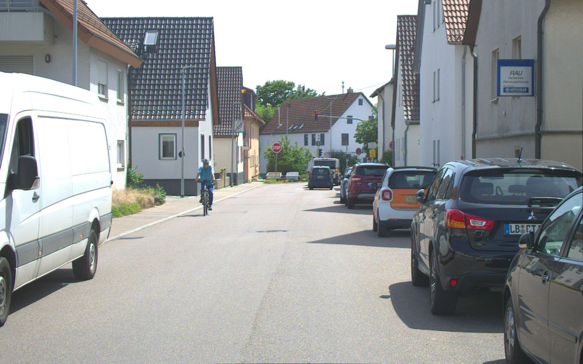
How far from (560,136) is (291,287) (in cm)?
1030

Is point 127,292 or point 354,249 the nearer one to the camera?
point 127,292

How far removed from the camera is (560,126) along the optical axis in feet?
70.6

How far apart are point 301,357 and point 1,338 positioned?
2.91 m

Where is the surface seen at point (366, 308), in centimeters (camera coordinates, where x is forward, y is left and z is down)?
(1121, -82, 139)

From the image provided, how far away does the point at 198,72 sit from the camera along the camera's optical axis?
55259 mm

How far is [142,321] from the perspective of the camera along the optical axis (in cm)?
1031

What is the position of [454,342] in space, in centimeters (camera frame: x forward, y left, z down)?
(908, -144, 143)

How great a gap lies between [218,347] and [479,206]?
2.99 meters

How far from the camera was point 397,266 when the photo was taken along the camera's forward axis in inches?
631

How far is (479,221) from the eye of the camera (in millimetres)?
10062

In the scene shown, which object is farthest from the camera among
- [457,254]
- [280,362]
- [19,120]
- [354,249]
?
[354,249]

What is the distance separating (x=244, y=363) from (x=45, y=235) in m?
3.94

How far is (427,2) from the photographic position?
1769 inches

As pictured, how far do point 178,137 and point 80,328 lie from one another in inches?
1744

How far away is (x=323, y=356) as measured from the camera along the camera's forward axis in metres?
8.44

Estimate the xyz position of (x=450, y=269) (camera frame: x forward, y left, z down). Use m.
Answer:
(10.09, -1.56, 0.87)

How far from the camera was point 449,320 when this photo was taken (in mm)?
10380

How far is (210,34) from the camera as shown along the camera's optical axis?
5670cm

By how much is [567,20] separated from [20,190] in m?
14.4

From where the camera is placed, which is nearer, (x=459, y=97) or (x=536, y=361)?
(x=536, y=361)

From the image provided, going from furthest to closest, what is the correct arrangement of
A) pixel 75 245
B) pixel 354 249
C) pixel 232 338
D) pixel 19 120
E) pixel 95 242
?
pixel 354 249
pixel 95 242
pixel 75 245
pixel 19 120
pixel 232 338

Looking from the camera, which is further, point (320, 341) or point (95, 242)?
point (95, 242)
